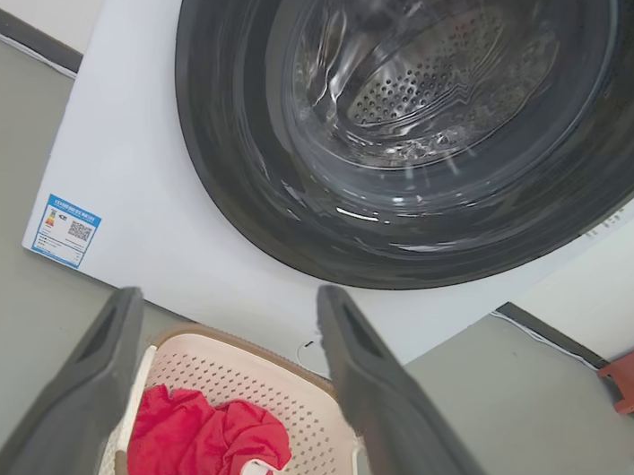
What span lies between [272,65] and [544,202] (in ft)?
1.075

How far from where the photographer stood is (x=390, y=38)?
0.453 metres

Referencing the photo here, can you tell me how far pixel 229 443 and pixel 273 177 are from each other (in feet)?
1.037

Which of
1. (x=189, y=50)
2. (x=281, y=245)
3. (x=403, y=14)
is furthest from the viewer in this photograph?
(x=281, y=245)

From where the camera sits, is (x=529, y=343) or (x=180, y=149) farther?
(x=529, y=343)

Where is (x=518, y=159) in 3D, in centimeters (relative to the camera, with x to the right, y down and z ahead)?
(21.2, -8.3, 51.4)

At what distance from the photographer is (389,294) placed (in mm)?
621

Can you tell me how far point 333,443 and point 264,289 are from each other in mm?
214

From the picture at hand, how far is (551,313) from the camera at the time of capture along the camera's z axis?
1520 mm

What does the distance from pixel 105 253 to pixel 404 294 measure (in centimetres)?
41.0

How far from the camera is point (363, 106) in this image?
0.494 metres

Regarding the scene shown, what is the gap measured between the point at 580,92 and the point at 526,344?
1114mm

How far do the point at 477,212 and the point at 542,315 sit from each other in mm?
1169

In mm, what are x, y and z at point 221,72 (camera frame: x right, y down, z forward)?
(-89, -153, 395)

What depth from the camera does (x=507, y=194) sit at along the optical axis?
52.0 centimetres

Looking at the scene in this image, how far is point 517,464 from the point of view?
985 mm

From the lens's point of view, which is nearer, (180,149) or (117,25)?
(117,25)

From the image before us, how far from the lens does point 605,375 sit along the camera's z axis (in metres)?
1.624

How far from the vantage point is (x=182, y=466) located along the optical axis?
482 mm

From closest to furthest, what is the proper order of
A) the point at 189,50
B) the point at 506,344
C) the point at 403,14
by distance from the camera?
1. the point at 189,50
2. the point at 403,14
3. the point at 506,344

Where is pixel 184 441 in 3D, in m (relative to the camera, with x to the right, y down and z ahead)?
(-0.159, 0.247, 0.509)

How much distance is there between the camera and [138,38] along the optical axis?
0.384 m
